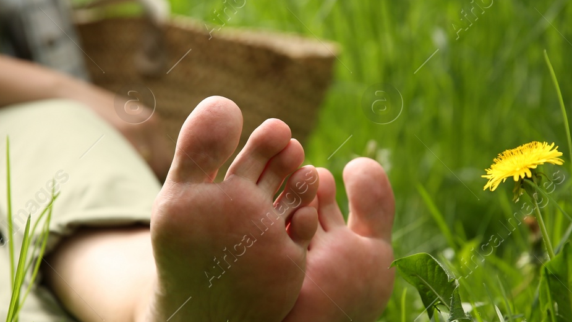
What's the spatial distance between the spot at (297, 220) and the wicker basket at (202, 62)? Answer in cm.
About 71.3 cm.
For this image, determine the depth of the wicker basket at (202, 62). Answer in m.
About 1.516 m.
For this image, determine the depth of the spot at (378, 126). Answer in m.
About 1.524 m.
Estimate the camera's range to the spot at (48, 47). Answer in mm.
About 1556 mm.
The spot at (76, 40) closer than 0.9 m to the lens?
No.
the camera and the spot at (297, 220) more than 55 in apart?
No.
